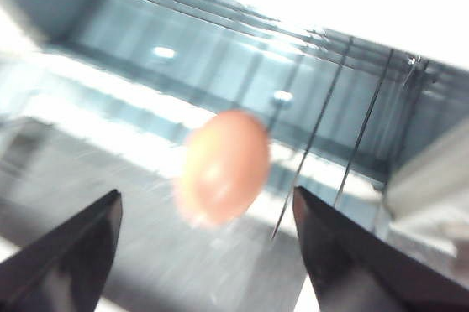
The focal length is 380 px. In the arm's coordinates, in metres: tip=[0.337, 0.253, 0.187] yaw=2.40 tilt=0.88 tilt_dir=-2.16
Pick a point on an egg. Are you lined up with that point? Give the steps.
Egg: pixel (239, 177)
Where the gripper would land if lowered vertically: (246, 261)
Error right in the picture ≈ 0.004 m
Error up in the picture ≈ 0.031 m
Picture right, in the arm's axes = (cos(yaw), sin(yaw)) = (cos(2.40), sin(2.40)) = (-0.737, 0.675)
Picture up, in the arm's axes = (-sin(yaw), cos(yaw)) = (-0.675, -0.737)
Move = error right · picture right + error up · picture up = 0.004 · (-0.737, 0.675) + 0.031 · (-0.675, -0.737) = (-0.024, -0.020) m
Goal = tip + move = (0.337, 0.253) + (-0.024, -0.020) = (0.313, 0.233) m
Length of the move = √((-0.024)² + (-0.020)²) = 0.031 m
Lined up (within 0.02 m)? 0.031 ≥ 0.02, so no
